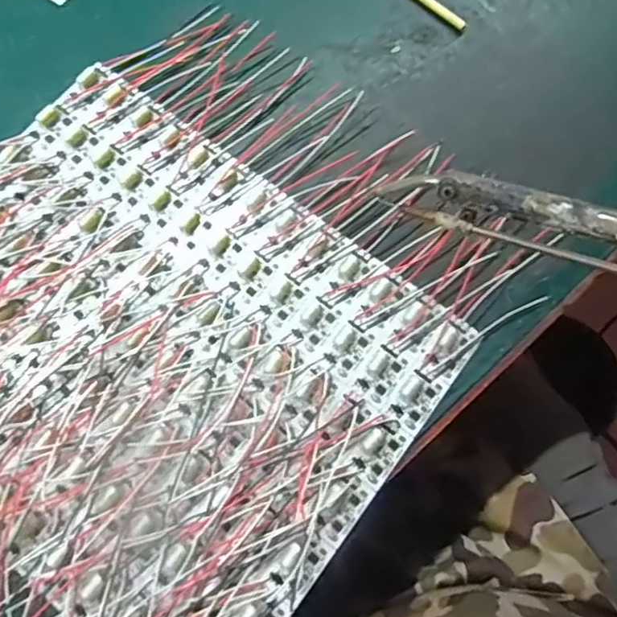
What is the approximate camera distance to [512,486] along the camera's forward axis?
1.545 ft

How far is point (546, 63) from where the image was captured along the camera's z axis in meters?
0.402

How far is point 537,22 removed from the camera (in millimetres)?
409

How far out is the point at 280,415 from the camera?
323 mm

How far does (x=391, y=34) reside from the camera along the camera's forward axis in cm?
39.7

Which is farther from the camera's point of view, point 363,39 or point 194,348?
point 363,39

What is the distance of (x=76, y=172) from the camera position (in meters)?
0.359

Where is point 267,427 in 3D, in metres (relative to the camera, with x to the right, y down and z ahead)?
(-0.022, 0.062, 0.319)

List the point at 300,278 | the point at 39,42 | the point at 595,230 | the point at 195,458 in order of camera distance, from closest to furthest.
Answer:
1. the point at 595,230
2. the point at 195,458
3. the point at 300,278
4. the point at 39,42

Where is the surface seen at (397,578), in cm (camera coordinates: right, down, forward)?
(6.5, 20.0, 46.2)

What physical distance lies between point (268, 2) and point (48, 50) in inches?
5.80

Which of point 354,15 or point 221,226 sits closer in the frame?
point 221,226

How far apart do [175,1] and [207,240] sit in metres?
0.176

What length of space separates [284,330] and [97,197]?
0.448 ft

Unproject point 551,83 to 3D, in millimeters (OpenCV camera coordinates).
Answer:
(156, -146, 398)

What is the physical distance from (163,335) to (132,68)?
175 mm

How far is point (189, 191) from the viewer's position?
36.0 centimetres

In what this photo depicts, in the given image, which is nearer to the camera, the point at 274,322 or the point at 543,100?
the point at 274,322

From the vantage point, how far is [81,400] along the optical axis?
0.319 metres

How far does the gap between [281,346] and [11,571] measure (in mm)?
174

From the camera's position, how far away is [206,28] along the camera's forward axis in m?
0.382

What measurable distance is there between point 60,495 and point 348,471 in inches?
5.86

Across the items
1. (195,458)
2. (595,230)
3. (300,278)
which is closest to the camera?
(595,230)
